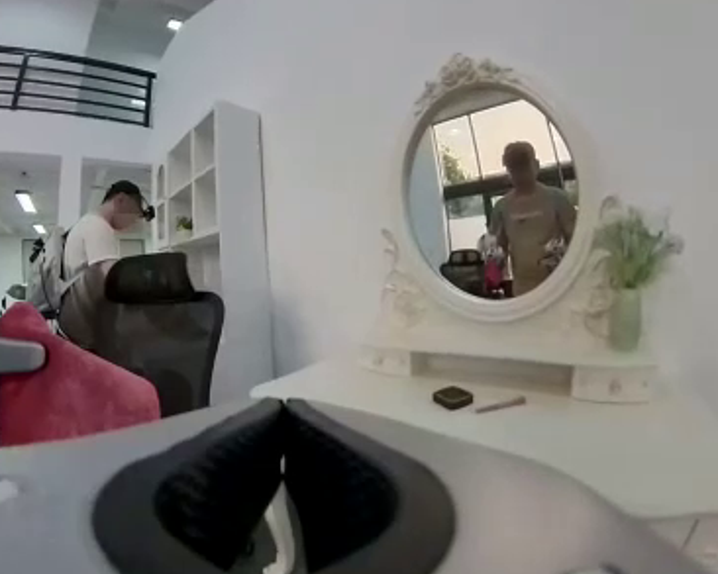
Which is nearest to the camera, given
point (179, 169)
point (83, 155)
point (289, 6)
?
point (289, 6)

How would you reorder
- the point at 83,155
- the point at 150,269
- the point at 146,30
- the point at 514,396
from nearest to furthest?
the point at 514,396, the point at 150,269, the point at 83,155, the point at 146,30

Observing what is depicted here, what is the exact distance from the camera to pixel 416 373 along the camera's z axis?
32.64 inches

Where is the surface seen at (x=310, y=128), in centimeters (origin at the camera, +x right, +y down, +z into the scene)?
(-18.3, -67.1, 113.4)

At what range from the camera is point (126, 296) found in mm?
864

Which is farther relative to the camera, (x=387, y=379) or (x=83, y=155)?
(x=83, y=155)

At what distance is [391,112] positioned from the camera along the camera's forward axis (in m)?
0.907

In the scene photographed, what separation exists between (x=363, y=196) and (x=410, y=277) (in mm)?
328

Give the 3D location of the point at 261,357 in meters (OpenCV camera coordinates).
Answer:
(-0.468, 0.358, 1.400)

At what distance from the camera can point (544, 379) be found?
0.655 metres

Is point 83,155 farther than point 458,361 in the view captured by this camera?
Yes

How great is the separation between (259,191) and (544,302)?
50.11 inches

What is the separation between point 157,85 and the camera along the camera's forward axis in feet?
7.867

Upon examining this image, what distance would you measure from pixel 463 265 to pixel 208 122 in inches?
53.52

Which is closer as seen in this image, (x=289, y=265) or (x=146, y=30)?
(x=289, y=265)

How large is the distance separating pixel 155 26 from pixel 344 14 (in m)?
4.115

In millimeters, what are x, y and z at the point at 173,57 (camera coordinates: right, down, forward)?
(-1805, -2378, 2111)

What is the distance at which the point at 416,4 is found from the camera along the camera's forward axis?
774 mm

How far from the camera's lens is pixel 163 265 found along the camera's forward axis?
899mm

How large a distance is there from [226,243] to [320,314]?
0.542 metres

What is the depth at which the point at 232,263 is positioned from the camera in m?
1.271

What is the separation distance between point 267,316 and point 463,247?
97.2 centimetres

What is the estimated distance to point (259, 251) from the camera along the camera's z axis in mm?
1383
